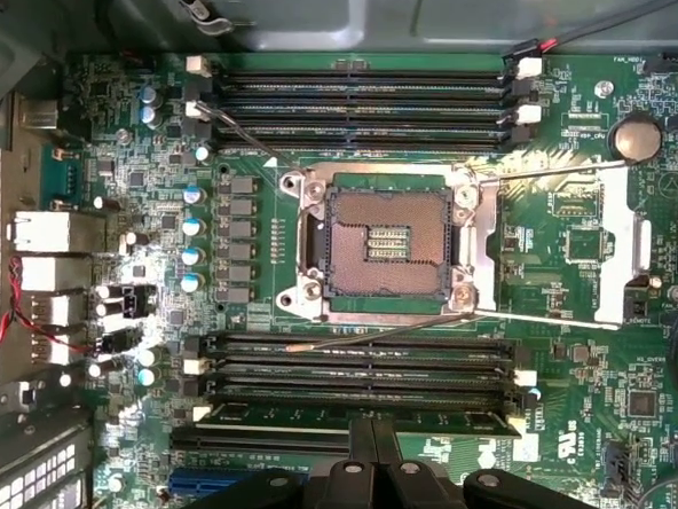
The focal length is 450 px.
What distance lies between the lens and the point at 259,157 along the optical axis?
0.218m

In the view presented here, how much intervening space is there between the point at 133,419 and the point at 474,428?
0.162 m

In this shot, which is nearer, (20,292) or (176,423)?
(20,292)

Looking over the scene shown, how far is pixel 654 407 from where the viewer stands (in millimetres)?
206

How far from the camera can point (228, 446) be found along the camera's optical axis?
0.689ft

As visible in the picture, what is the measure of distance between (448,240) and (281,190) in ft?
0.271

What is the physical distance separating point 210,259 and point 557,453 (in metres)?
0.189

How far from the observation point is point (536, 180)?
0.212 meters

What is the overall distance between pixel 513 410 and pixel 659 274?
9.4 centimetres

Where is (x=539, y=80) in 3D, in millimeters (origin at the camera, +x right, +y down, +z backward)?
(94, -82, -212)

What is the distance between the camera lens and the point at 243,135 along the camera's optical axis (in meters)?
0.214

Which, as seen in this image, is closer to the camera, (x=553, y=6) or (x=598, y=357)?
(x=553, y=6)

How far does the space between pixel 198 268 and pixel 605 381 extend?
20.0cm

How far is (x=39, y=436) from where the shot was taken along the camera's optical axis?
192 mm

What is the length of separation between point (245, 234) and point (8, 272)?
3.98 inches

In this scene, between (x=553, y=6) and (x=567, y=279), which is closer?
(x=553, y=6)

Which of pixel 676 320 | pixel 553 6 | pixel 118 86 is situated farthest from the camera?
pixel 118 86

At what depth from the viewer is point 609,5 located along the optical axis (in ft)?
0.575

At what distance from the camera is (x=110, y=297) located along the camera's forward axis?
8.29 inches

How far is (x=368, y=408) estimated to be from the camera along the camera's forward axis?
0.211 meters

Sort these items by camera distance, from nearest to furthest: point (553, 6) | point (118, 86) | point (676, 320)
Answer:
point (553, 6) < point (676, 320) < point (118, 86)

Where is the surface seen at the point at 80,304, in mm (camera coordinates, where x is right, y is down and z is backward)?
(-125, 24, -215)

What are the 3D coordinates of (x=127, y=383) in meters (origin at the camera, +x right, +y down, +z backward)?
(-0.104, 0.064, -0.220)
